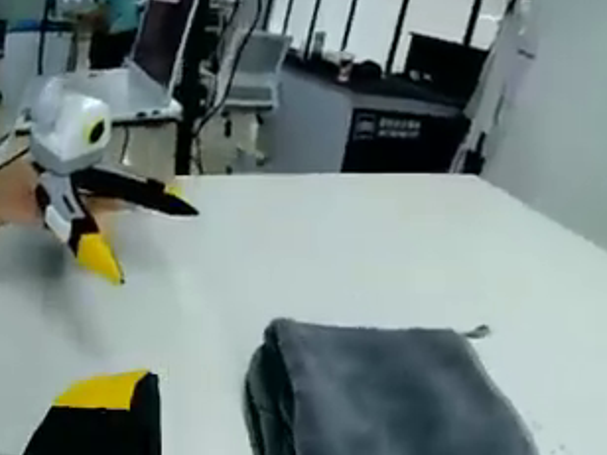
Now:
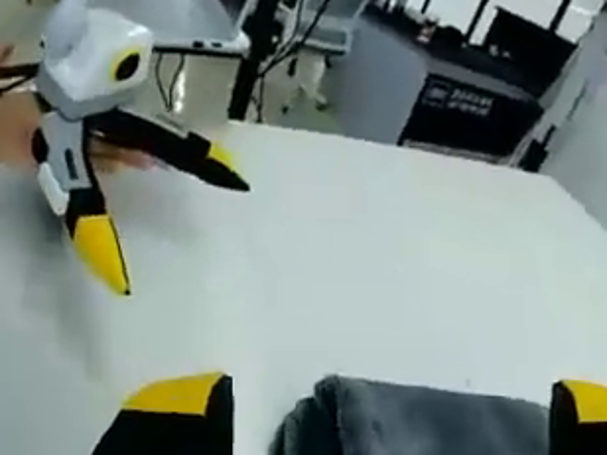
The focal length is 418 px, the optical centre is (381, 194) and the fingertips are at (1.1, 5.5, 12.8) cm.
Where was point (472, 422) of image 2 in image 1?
[393, 347]
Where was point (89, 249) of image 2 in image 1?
[90, 258]
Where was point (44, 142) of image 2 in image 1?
[45, 193]
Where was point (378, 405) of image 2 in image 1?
[312, 336]
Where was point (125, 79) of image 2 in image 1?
[96, 142]
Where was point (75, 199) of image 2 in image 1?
[76, 226]
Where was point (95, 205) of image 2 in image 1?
[92, 228]
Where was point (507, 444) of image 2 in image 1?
[426, 359]
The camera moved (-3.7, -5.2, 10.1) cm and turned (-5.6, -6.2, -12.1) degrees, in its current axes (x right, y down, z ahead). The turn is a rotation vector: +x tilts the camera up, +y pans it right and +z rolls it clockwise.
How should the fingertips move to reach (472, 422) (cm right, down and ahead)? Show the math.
Same point in image 1: (393, 347)
Lens distortion: too large to triangulate
Depth by eye ≈ 23.9 cm
Right of the camera ≈ 5.9 cm
Down from the camera ≈ 14.9 cm
Offset = (right, down, depth) − fingertips = (5.9, 14.9, 23.9) − (1.1, 5.5, 12.8) = (4.8, 9.4, 11.1) cm
Is that point where the fingertips would close? no
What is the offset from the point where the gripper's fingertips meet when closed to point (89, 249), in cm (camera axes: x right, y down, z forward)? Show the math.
Same point in image 1: (90, 258)
Lens distortion: too large to triangulate
Depth by eye ≈ 19.1 cm
Right of the camera ≈ -16.4 cm
Down from the camera ≈ 3.1 cm
Offset = (right, down, depth) − fingertips = (-16.4, 3.1, 19.1) − (1.1, 5.5, 12.8) = (-17.5, -2.4, 6.3) cm
Is that point where the fingertips would close? no
